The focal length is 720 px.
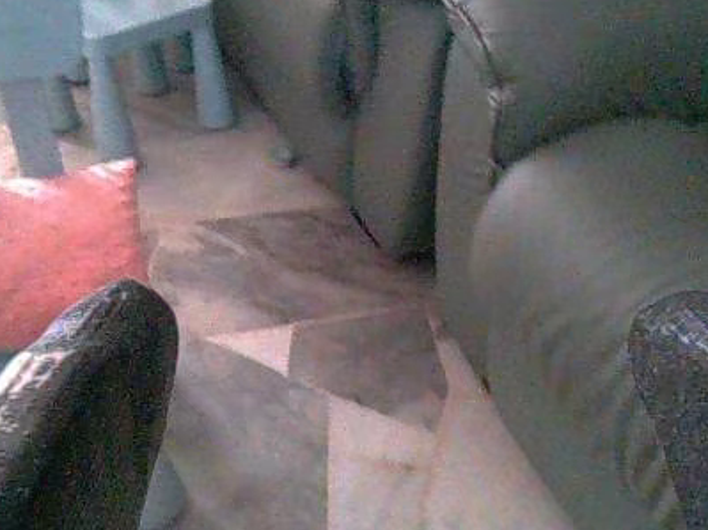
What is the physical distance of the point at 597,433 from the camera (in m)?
0.661

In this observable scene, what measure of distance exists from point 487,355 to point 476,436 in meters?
0.122

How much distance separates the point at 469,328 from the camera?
40.21 inches

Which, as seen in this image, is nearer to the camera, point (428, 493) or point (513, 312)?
point (513, 312)

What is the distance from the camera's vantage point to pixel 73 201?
0.787m

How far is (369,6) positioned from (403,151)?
20.9 cm

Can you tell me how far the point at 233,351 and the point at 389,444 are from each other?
0.967 feet

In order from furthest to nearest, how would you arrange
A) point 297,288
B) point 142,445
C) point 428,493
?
point 297,288 > point 428,493 > point 142,445

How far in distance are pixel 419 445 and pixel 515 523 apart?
16.3 cm

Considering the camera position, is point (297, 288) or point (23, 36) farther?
point (297, 288)

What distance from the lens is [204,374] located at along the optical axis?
1104mm

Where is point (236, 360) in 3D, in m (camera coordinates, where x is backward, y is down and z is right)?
(-1.127, 0.149, -0.182)

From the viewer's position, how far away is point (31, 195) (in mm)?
791

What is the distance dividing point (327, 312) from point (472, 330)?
0.287 m

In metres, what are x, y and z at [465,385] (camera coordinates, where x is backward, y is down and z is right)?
(-1.096, 0.182, 0.169)

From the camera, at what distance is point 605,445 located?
65.3cm

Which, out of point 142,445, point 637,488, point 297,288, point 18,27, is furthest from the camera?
point 297,288

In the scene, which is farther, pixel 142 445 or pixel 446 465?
pixel 446 465

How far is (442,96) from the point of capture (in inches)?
36.61

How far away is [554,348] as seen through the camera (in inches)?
26.97

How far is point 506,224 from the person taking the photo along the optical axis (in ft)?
2.452

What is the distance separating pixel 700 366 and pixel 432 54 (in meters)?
0.895

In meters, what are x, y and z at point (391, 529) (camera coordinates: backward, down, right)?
(-0.915, 0.334, 0.047)
